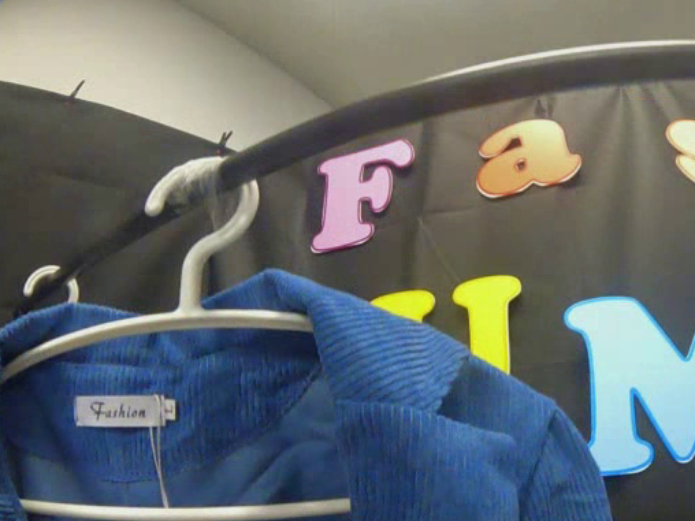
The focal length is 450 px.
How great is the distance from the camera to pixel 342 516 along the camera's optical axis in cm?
17.6

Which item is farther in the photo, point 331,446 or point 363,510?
point 331,446

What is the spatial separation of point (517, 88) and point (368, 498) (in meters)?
0.175

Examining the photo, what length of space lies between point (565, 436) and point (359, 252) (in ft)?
2.628

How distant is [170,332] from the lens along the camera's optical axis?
0.208 meters

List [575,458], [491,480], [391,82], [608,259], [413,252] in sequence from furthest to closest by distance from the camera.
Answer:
[391,82] → [413,252] → [608,259] → [575,458] → [491,480]

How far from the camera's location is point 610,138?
2.548 ft

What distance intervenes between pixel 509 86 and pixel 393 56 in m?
2.429

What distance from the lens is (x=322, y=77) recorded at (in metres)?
2.431

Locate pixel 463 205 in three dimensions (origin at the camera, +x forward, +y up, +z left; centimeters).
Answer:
(87.6, 13.3, -23.0)

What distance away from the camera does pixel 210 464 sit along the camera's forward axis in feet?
0.591

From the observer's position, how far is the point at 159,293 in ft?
3.425

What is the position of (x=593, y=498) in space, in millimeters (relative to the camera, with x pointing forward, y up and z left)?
(158, -131, -117)

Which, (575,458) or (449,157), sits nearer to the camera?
(575,458)

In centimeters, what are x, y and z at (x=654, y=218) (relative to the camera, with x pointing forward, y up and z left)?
(63.1, 11.6, -52.1)

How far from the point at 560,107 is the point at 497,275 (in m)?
0.527

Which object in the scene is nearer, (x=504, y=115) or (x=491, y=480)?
(x=491, y=480)

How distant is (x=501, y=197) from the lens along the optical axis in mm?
836

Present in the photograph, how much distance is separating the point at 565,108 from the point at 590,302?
1.886 feet

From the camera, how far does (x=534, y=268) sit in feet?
2.341

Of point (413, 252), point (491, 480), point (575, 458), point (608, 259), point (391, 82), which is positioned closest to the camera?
point (491, 480)

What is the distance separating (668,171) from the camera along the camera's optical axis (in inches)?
26.17

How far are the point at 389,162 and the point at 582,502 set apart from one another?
0.976 m
